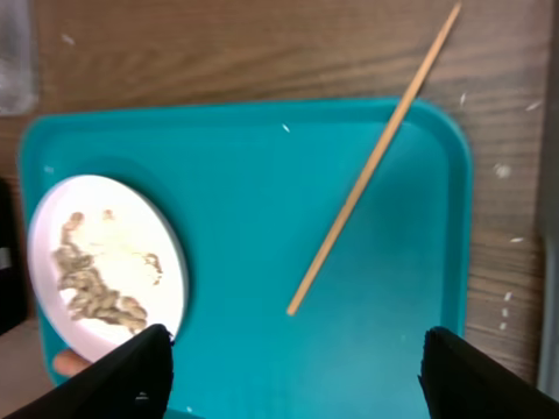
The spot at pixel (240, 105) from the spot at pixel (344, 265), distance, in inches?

around 5.7in

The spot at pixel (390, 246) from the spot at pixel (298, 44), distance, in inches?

around 6.4in

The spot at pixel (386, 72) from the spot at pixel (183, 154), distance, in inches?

around 7.0in

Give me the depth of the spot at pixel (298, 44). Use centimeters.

around 27.7cm

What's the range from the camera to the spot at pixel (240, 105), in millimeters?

around 285mm

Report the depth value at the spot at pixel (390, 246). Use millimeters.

around 268mm

